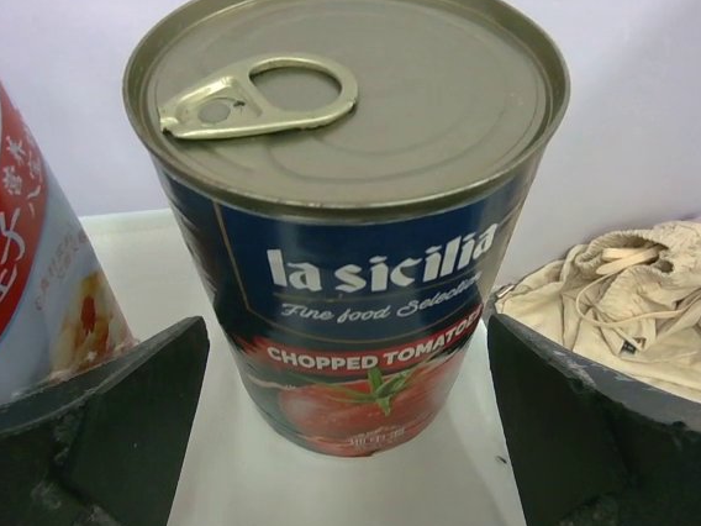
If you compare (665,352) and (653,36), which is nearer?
(653,36)

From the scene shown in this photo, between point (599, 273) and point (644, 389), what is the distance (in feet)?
1.611

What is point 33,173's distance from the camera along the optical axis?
0.093 meters

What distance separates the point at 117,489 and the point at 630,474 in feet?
0.295

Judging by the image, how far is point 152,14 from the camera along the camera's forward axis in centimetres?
27.2

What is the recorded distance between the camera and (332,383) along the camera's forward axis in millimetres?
105

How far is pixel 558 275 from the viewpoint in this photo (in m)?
0.555

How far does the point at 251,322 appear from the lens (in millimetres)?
95

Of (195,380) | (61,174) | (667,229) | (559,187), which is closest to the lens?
(195,380)

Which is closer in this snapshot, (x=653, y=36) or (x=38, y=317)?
(x=38, y=317)

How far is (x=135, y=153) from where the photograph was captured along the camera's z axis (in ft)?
1.100

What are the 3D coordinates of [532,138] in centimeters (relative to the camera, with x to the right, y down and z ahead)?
(2.9, -2.0, 7.7)

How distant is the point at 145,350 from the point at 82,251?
2.9 cm

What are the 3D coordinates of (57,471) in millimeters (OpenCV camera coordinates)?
(-45, 32, 73)

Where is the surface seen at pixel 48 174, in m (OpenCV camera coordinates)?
(-0.063, -0.019, 0.101)

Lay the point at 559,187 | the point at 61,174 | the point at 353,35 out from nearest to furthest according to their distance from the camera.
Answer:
the point at 353,35
the point at 61,174
the point at 559,187

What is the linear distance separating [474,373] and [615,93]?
341 mm

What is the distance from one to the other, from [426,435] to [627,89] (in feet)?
1.235

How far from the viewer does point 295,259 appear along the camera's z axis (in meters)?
0.075

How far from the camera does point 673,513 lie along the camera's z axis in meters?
0.064

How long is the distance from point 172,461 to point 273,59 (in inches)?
3.79

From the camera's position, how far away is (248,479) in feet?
0.459

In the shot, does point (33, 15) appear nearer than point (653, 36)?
Yes
